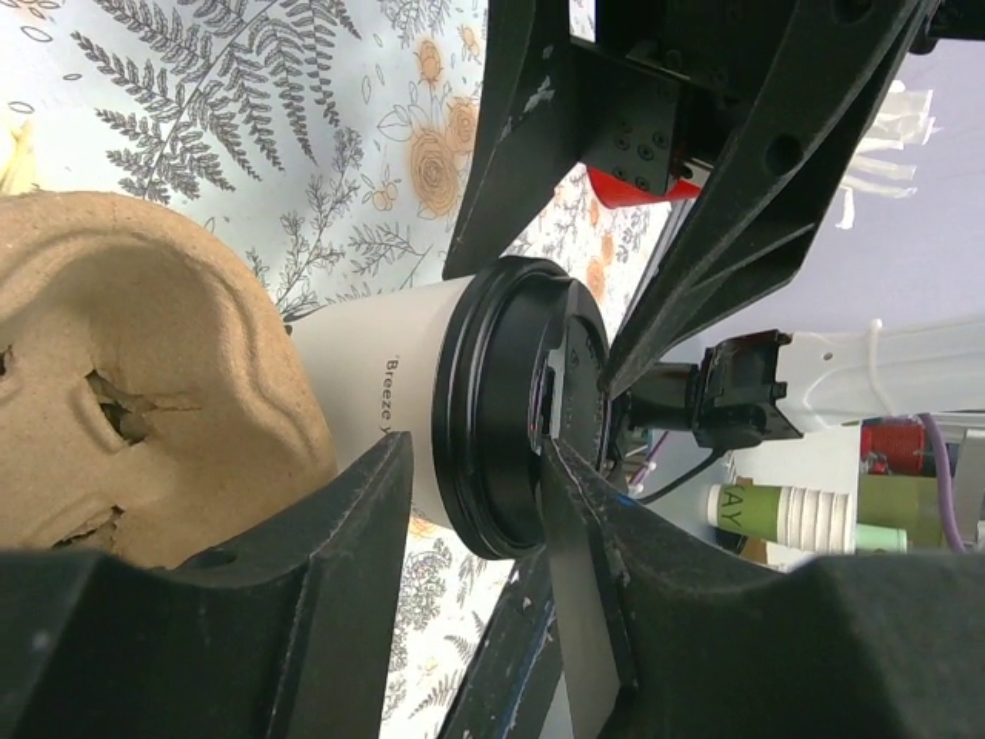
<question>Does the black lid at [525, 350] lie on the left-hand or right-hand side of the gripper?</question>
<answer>right</answer>
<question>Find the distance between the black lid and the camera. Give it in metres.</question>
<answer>0.153</answer>
